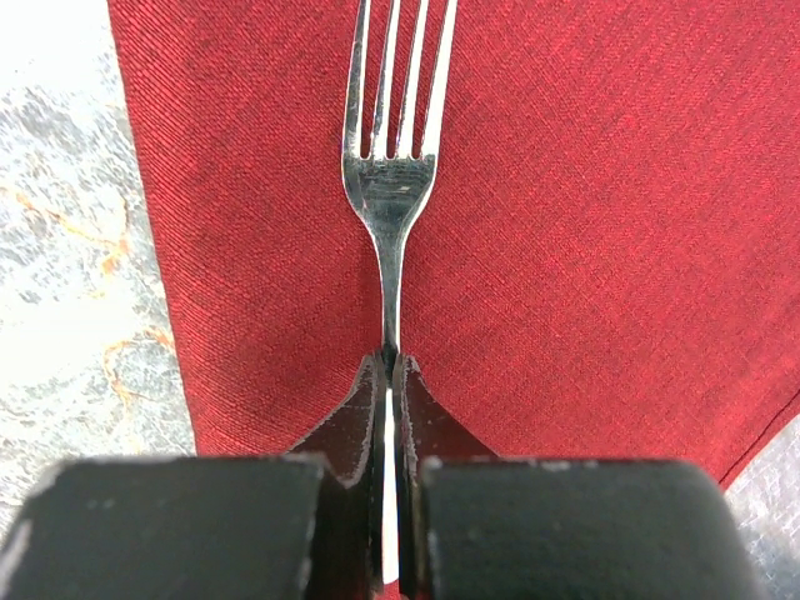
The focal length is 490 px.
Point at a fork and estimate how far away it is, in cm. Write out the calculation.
Pixel: (388, 188)
Opposite edges: (343, 178), (430, 189)
Apparent span = sqrt((430 - 343)**2 + (189 - 178)**2) = 88 px
Actual span ~ 2.4 cm
Depth = focal length * actual span / apparent span = 490 * 2.4 / 88 = 13.4 cm
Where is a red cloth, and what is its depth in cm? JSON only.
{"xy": [601, 281], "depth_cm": 17.7}
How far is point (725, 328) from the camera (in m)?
0.21
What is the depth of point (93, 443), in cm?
13.6
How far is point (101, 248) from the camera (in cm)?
12.2
